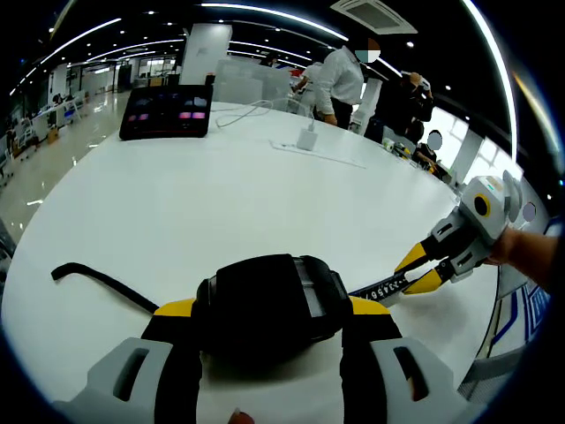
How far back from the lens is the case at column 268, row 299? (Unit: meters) Close to 0.073 meters.
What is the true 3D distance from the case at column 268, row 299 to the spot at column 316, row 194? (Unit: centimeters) About 25.6 centimeters, straight-line.
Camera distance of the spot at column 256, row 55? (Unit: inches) Roughly 161.8 inches.
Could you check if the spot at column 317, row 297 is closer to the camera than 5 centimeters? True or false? false
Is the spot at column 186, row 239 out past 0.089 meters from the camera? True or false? true
